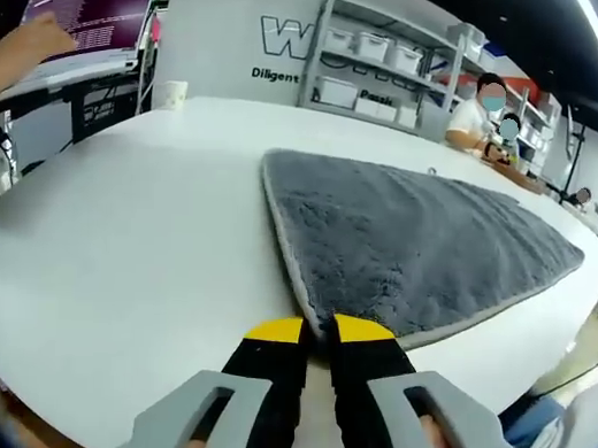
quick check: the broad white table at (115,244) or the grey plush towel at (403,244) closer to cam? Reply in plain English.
That's the broad white table.
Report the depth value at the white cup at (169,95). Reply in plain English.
Close to 555 millimeters.
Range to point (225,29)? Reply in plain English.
That's 1928 millimeters.
